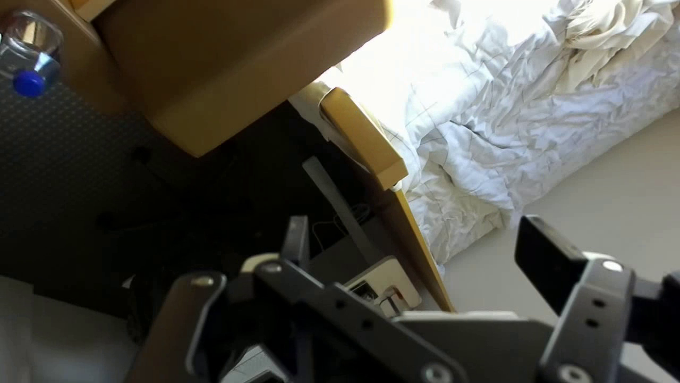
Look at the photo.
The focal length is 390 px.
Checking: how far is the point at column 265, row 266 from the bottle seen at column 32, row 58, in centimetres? about 60 centimetres
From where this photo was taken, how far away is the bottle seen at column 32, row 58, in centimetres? about 52 centimetres
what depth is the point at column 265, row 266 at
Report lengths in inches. about 5 inches
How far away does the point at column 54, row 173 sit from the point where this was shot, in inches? about 58 inches
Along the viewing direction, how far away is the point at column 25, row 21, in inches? about 23 inches
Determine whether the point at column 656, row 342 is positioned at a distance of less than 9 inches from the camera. yep
